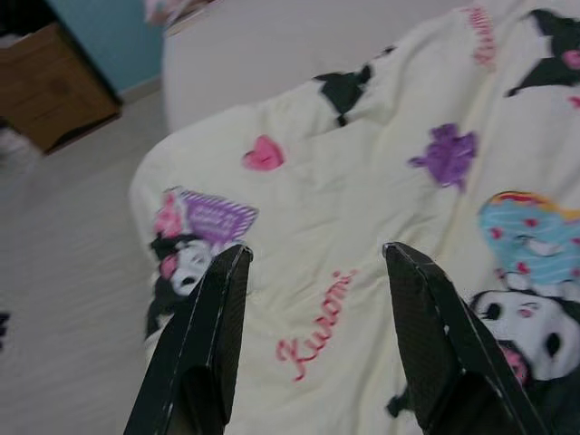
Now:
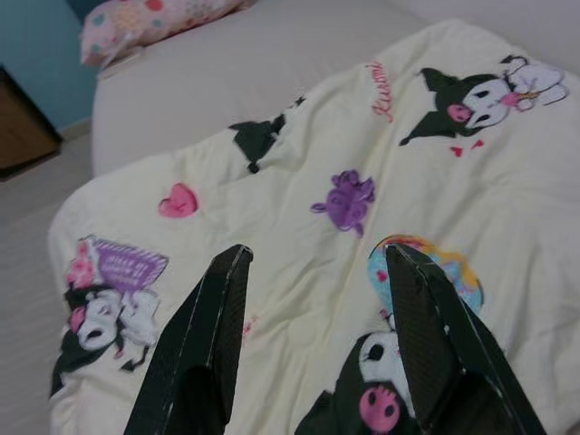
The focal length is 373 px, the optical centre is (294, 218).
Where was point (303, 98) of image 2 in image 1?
[392, 47]
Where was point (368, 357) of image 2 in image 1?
[485, 316]
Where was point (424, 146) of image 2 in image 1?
[537, 97]
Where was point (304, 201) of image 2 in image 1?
[399, 155]
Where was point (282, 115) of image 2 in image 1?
[367, 66]
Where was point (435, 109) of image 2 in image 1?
[550, 55]
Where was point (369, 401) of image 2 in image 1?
hidden
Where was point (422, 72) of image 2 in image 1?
[532, 14]
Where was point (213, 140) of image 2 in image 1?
[296, 91]
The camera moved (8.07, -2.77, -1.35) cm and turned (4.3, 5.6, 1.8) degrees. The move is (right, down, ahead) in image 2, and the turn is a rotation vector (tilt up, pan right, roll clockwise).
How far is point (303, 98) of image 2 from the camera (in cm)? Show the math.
Same point in image 1: (392, 47)
Lens distortion: small
Without the rotation = (392, 47) rotated by (-4.3, -5.6, -1.8) degrees = (347, 80)
Disparity in x = 347 - 303 = 44 px
Pixels from centre = 347 - 294 = 53 px
Depth = (focal length * move right - pixels from centre * move ahead) / disparity = (373 * 8.07 - 53 * (-1.35)) / 44 = (3010.11 - (-71.55)) / 44 = 3081.66 / 44 = 70.0 cm
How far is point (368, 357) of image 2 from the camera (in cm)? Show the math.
Same point in image 1: (485, 316)
Lens distortion: small
Without the rotation = (485, 316) rotated by (-4.3, -5.6, -1.8) degrees = (448, 336)
Disparity in x = 448 - 368 = 80 px
Pixels from centre = 448 - 294 = 154 px
Depth = (focal length * move right - pixels from centre * move ahead) / disparity = (373 * 8.07 - 154 * (-1.35)) / 80 = (3010.11 - (-207.9)) / 80 = 3218.01 / 80 = 40.2 cm
